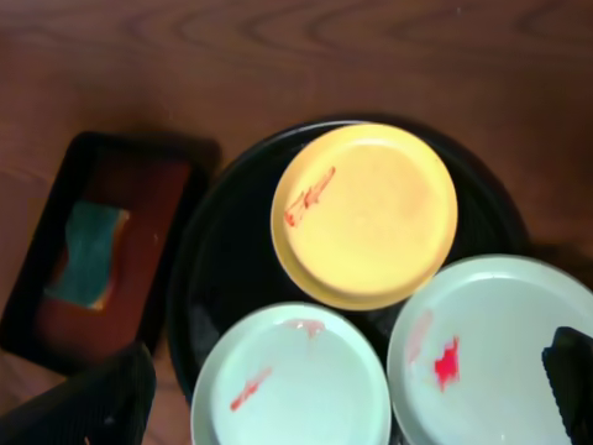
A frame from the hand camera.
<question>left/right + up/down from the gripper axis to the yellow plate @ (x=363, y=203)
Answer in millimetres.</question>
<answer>22 millimetres to the right, 84 millimetres down</answer>
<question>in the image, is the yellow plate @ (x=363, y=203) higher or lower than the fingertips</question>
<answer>higher</answer>
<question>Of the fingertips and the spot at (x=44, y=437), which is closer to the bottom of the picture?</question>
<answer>the spot at (x=44, y=437)</answer>
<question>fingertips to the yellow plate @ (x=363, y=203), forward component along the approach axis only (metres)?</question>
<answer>0.312 metres</answer>
